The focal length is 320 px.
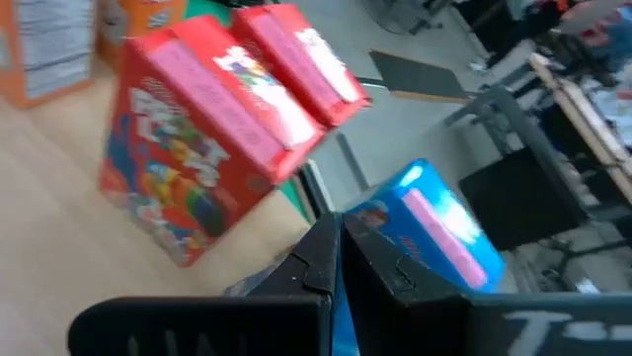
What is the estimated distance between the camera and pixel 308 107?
0.147m

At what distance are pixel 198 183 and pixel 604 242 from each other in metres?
3.506

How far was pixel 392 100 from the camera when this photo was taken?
2.437 m

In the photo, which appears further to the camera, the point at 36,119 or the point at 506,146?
the point at 506,146

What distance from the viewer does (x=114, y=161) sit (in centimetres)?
15.8

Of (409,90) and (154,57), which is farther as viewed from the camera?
(409,90)

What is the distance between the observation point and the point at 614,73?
2317 mm

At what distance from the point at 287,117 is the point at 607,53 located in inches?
123.32

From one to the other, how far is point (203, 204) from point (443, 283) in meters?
0.110

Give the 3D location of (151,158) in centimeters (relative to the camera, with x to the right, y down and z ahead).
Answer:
(-7.1, -0.8, 14.0)

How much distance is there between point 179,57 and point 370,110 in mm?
2185

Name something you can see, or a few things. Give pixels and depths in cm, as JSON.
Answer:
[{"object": "red boxes", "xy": [197, 157], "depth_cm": 12.6}]

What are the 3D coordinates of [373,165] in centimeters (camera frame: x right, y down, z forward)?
(35.7, -6.3, 194.3)

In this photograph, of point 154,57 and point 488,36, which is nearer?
point 154,57

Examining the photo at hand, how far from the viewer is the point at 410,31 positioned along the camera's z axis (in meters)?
3.262

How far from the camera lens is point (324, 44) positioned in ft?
0.545

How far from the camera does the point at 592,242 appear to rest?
2.673 m

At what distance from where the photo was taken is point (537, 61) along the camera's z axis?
214.8 centimetres
